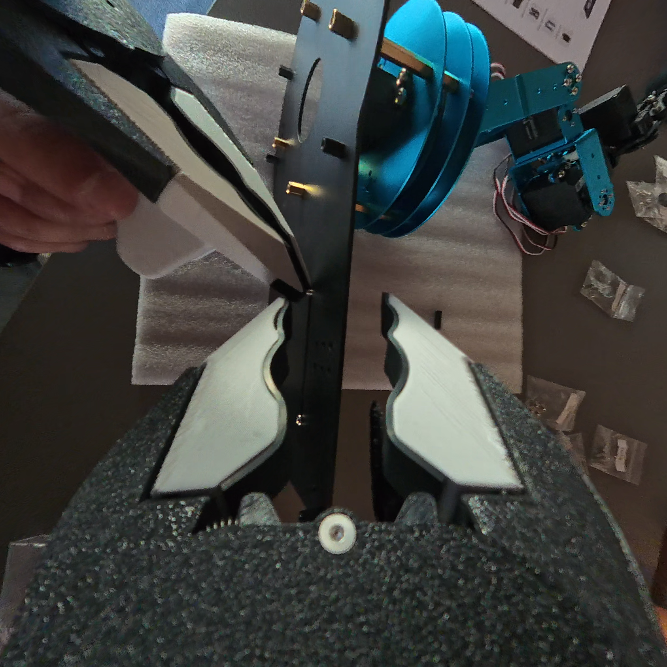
Is it more than 0.3 metres from the camera to the spot at <172, 378>? Answer in JSON. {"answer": false}
Find which of the spot at <39, 425> and the dark table at pixel <618, 361> lies farther from the camera. Answer in JSON. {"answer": "dark table at pixel <618, 361>"}
Need the closer of the spot at <70, 243> and the spot at <31, 399> to the camera. Answer in JSON. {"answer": "spot at <70, 243>"}
Estimate depth: the spot at <28, 252>. I need it in metres. Answer in JSON. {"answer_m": 0.158}
What's the distance from my viewpoint to the spot at <507, 256> (metres)? Answer in JSON. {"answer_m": 0.285}
